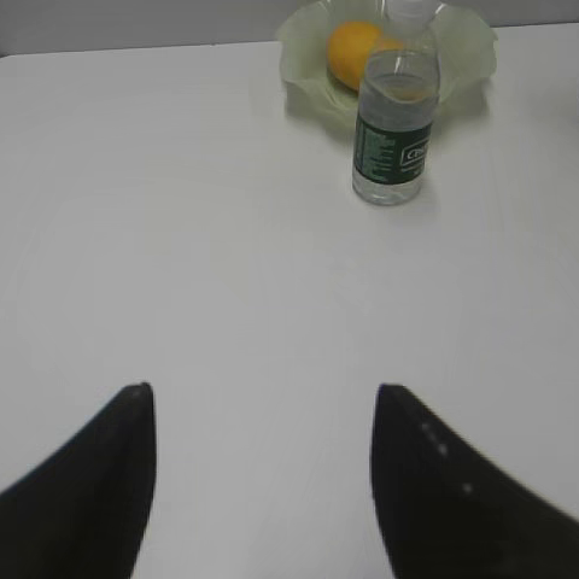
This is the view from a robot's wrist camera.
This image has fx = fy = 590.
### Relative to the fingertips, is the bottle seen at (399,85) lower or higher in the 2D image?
higher

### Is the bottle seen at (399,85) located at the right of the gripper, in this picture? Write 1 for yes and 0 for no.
1

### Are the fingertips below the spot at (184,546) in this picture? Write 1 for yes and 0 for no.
0

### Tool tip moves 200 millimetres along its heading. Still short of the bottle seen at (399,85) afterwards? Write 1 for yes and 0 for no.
1

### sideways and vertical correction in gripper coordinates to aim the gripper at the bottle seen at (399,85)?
104 millimetres right / 43 millimetres up

